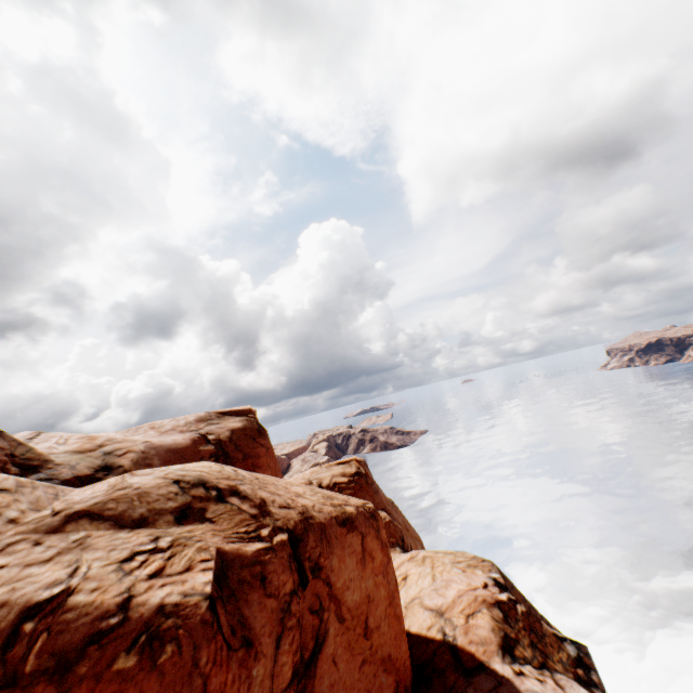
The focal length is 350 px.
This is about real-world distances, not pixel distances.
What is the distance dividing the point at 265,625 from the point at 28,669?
15.5ft

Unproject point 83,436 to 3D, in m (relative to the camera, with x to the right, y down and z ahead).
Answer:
(-12.59, 4.33, 16.61)

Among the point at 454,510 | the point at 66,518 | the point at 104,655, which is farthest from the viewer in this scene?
the point at 454,510

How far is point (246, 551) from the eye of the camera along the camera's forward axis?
10023mm

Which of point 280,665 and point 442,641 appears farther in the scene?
point 442,641

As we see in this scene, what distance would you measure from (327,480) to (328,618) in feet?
80.0

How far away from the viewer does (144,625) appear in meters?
7.09

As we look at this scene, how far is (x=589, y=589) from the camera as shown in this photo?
124ft

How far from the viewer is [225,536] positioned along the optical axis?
34.3ft

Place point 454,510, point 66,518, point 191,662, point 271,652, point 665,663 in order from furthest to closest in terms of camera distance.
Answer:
point 454,510, point 665,663, point 66,518, point 271,652, point 191,662

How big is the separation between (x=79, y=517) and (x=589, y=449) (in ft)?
313

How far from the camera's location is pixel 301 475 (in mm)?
38219

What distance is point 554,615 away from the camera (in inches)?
1395

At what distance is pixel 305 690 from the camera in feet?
34.8

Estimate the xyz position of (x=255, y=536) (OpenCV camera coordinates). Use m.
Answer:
(-2.94, 6.10, 11.12)

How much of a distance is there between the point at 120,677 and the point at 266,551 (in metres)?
4.54

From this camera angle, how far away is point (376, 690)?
1269 centimetres

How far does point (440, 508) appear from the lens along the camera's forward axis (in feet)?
225

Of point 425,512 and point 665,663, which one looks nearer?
point 665,663

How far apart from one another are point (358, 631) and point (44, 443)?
15.3m

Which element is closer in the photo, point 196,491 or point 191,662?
point 191,662

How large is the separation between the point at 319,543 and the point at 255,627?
4.70m

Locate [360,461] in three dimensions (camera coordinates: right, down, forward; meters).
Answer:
(1.65, 14.06, 42.25)
